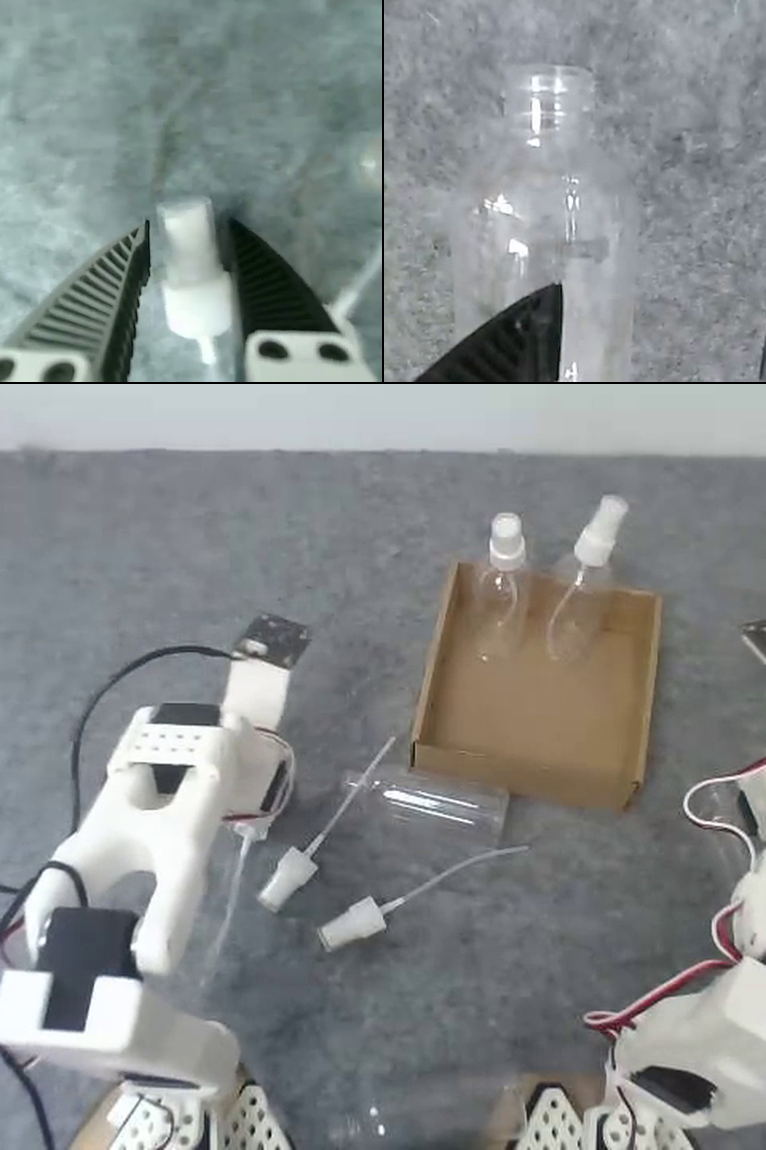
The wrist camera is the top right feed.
Prompt: the camera and the point at (710, 350) less than 80mm apart? Return a boolean.
Response: False

Prompt: Please tell me the depth of the point at (462, 204) as seen from the camera.
Response: About 164mm

Prompt: In this picture, how far from the camera is the point at (447, 155)?
Response: About 160mm

Prompt: What's the distance to the point at (425, 194) from the camera position?
Response: About 164mm

